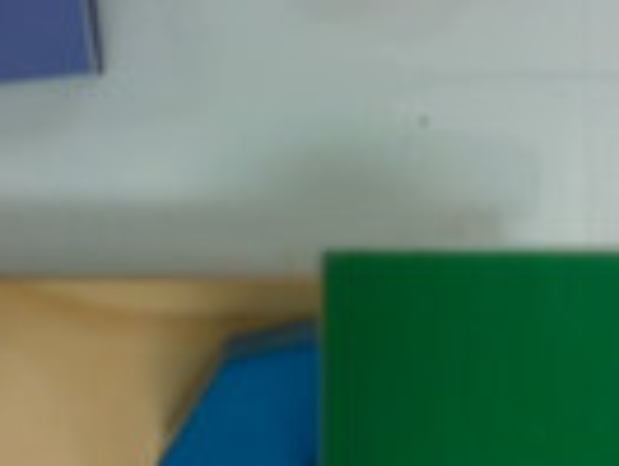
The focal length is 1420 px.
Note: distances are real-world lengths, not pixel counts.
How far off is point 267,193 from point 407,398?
23.9cm

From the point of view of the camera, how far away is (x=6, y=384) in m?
0.332

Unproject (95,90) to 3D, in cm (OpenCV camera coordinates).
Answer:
(-5.2, -3.4, 34.3)

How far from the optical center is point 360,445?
11.0cm

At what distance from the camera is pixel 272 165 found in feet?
1.137

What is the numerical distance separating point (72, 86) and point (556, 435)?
251 mm

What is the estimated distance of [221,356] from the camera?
1.055 feet

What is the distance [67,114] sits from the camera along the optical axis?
13.52 inches

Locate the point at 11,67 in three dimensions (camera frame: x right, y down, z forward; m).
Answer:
(-0.066, -0.037, 0.314)

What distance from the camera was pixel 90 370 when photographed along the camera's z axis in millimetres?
333

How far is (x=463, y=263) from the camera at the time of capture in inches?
4.31

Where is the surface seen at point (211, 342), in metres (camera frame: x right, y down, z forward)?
(-0.023, 0.025, 0.334)

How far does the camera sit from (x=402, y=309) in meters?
0.110

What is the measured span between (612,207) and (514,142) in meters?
0.029

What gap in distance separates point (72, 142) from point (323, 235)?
0.214ft

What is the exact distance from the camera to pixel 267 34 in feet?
1.125
